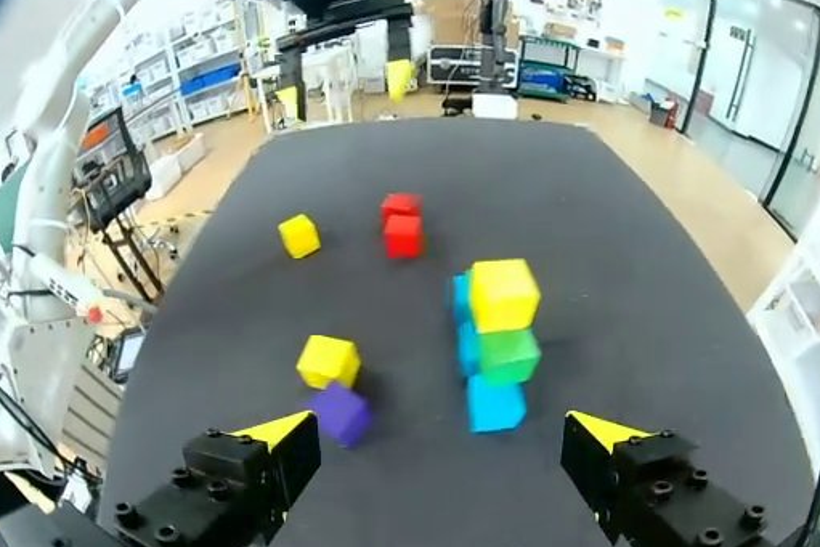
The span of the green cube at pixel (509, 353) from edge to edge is 3.5 cm.
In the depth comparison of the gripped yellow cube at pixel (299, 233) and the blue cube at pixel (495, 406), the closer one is the blue cube.
